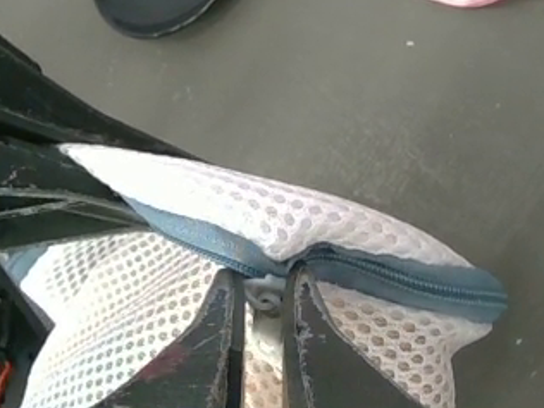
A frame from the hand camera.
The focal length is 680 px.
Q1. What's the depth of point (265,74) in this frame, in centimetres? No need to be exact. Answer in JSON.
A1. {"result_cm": 42}

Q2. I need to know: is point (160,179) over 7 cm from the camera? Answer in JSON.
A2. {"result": true}

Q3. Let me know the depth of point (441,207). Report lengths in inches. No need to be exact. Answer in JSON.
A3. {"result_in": 14}

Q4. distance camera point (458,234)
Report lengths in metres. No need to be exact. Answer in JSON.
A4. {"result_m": 0.34}

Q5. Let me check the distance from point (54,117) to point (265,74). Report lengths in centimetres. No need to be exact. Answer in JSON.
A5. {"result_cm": 27}

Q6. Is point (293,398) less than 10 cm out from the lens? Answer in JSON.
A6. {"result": true}

